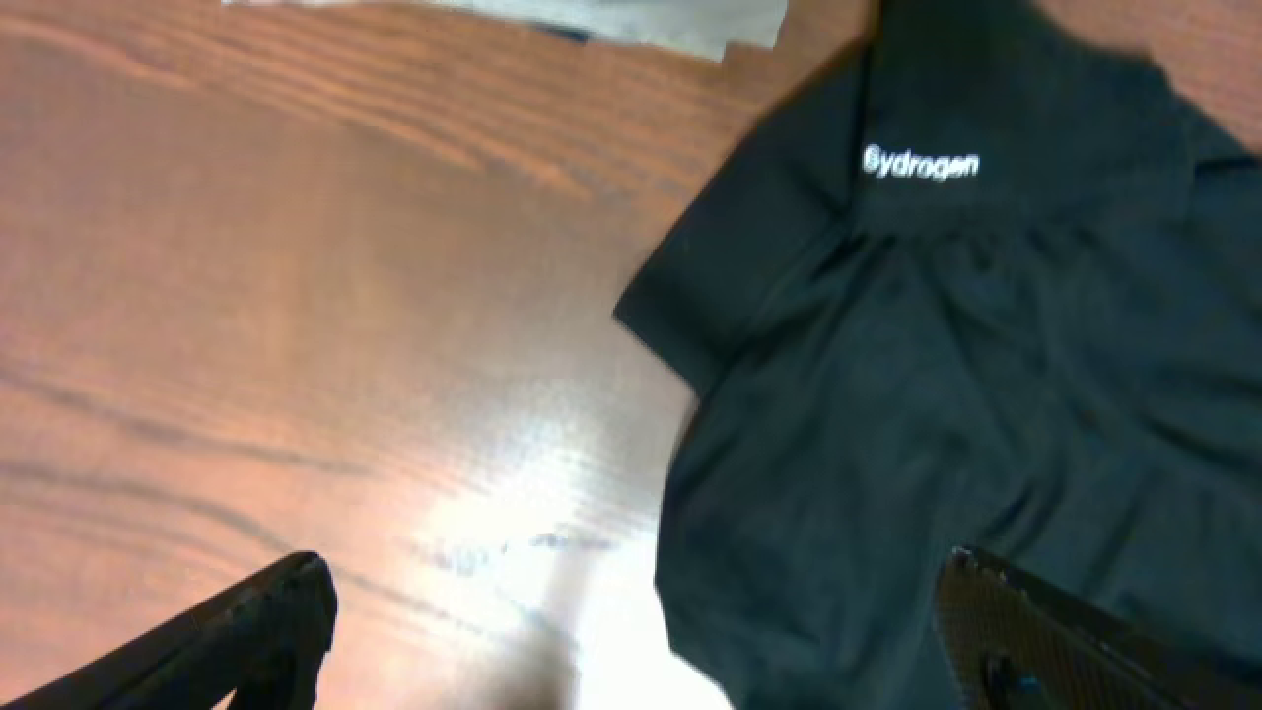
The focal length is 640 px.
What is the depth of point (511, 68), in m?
0.334
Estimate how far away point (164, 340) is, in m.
0.366
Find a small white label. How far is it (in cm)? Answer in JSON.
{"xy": [939, 168], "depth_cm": 28.6}
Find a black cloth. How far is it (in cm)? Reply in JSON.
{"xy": [957, 332], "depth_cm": 32.7}
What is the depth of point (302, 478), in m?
0.372
